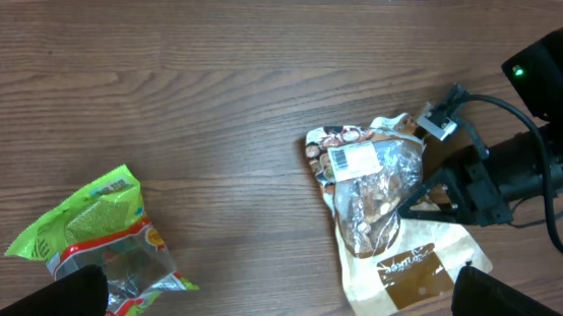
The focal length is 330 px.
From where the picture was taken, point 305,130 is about 398 millimeters away.
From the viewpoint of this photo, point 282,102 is 396 millimeters away.
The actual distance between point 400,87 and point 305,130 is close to 137 millimeters.
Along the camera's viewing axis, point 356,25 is 419 millimeters out.
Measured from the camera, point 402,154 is 383 millimeters away.
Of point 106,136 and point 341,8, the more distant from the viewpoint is point 341,8.
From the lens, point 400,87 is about 422 millimeters away.
